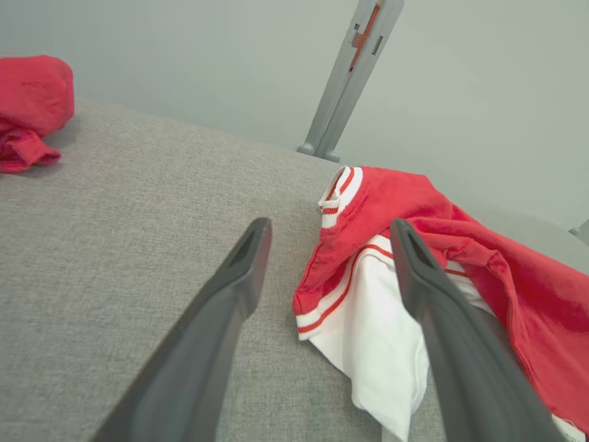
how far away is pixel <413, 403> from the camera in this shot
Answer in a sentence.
Relative to the camera, pixel <413, 403> sits at a depth of 16.5 cm.
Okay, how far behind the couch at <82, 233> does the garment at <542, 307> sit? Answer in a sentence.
The additional distance from the camera to the garment at <542, 307>, beyond the couch at <82, 233>, is 5.4 cm.
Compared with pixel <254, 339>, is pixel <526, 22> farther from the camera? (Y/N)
Y
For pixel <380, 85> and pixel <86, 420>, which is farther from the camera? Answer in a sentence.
Between pixel <380, 85> and pixel <86, 420>, the object deeper in the scene is pixel <380, 85>.
